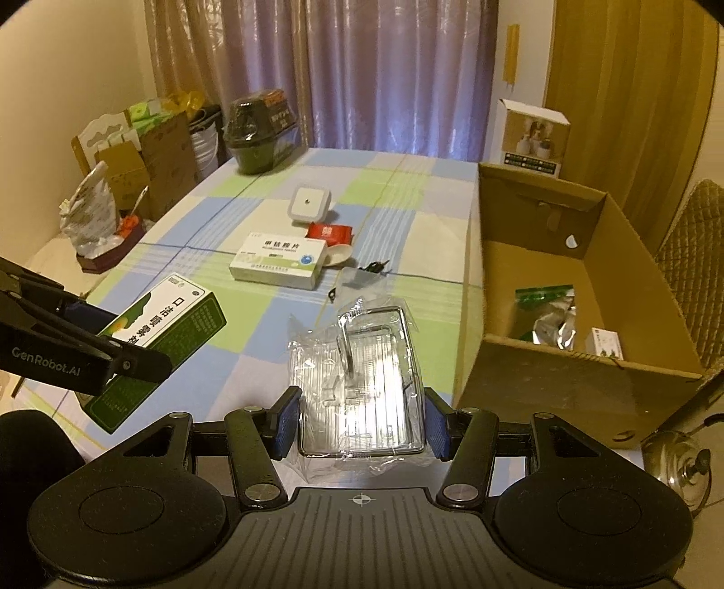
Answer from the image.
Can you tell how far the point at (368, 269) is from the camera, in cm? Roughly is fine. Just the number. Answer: 44
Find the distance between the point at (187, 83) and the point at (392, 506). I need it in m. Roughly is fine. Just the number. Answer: 2.15
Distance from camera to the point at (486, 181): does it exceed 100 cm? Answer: No
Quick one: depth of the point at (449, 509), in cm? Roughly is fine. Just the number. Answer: 5
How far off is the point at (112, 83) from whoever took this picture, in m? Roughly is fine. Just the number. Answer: 1.17
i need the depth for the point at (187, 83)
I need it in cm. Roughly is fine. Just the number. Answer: 141
